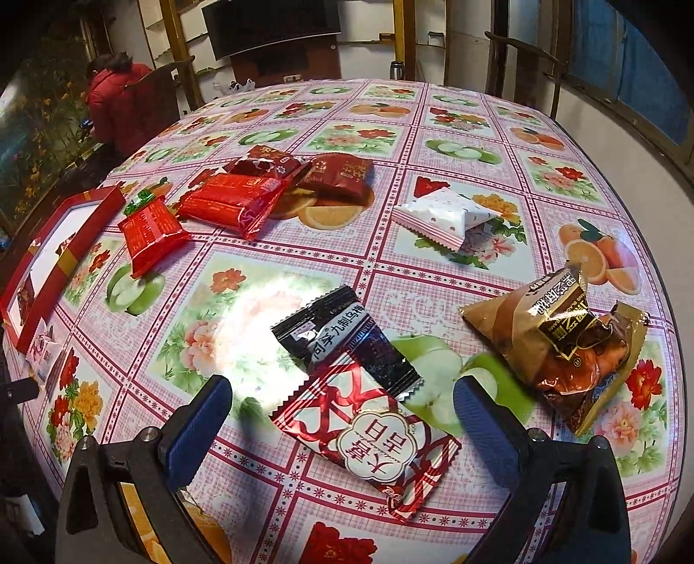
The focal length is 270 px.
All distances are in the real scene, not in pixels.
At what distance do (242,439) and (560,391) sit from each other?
0.477ft

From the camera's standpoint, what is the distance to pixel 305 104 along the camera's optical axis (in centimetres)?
36.7

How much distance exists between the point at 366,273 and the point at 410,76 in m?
2.191

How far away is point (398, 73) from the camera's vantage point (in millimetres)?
1412

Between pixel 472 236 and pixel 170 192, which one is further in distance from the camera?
pixel 170 192

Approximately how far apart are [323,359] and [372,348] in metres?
0.021

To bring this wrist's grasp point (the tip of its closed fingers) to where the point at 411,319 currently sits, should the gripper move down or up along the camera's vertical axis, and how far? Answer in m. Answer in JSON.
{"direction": "up", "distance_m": 0.026}

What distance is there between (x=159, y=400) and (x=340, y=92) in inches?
20.82

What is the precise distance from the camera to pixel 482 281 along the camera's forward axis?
13.9 cm

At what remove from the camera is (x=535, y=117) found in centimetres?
31.3

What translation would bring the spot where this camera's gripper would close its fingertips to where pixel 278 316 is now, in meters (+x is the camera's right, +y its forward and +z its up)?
(-0.036, 0.010, 0.027)

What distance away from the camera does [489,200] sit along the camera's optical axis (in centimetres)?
17.9

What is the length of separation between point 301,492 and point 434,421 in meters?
0.066

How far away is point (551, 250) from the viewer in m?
0.145

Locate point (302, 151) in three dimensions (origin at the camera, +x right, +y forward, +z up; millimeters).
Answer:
(-41, 242, 152)

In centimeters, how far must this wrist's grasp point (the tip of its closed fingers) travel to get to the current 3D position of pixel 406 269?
6.6

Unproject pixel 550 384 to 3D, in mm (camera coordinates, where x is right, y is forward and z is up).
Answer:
(91, 87, -38)

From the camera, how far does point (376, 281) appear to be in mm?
145

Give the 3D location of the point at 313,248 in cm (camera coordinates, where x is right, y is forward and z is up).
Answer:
(-1.8, 16.3, 3.2)

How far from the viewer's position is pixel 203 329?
0.456 feet

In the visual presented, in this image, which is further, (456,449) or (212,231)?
(212,231)

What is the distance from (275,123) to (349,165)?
220 millimetres

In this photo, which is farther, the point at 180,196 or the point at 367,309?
the point at 180,196

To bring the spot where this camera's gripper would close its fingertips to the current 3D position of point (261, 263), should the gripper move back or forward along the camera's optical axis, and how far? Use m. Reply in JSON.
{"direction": "forward", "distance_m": 0.032}

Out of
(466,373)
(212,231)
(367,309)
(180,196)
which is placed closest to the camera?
(466,373)

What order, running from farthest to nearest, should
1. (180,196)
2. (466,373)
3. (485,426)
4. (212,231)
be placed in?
1. (180,196)
2. (212,231)
3. (466,373)
4. (485,426)

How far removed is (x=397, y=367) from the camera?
11.4 cm
